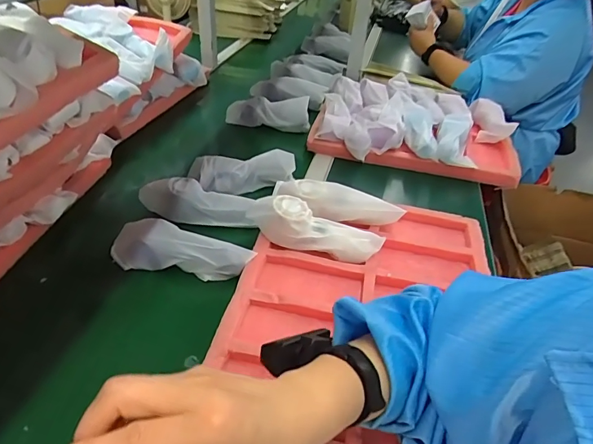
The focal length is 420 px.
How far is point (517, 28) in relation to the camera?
1.246m

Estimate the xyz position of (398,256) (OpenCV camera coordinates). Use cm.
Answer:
(15.5, 5.3, 64.1)

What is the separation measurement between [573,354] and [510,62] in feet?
4.033

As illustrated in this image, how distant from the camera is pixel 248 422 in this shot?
234 mm

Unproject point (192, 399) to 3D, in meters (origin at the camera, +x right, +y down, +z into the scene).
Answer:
(-0.057, 0.096, 0.230)

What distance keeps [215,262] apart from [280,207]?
11.9 cm

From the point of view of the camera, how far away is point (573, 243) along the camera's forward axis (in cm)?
153.2

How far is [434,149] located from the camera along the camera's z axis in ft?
2.745

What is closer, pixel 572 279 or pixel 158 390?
pixel 158 390

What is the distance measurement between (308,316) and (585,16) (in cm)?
118.2

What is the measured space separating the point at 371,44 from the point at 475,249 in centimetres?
178.4

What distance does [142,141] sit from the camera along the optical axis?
0.965m

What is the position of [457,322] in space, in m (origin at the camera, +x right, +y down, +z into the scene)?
(0.132, 0.082, 0.347)

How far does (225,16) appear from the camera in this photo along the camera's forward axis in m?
1.555

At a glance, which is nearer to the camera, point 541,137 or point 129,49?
point 129,49

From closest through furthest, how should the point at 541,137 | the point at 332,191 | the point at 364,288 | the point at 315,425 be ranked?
the point at 315,425 → the point at 364,288 → the point at 332,191 → the point at 541,137

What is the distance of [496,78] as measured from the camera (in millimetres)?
1219

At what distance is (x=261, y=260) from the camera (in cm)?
59.4

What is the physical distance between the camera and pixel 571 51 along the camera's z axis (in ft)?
3.882

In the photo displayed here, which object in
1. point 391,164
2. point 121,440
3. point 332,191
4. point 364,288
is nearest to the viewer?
point 121,440

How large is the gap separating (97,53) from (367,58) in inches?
72.27

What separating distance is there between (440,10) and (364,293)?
4.420 feet
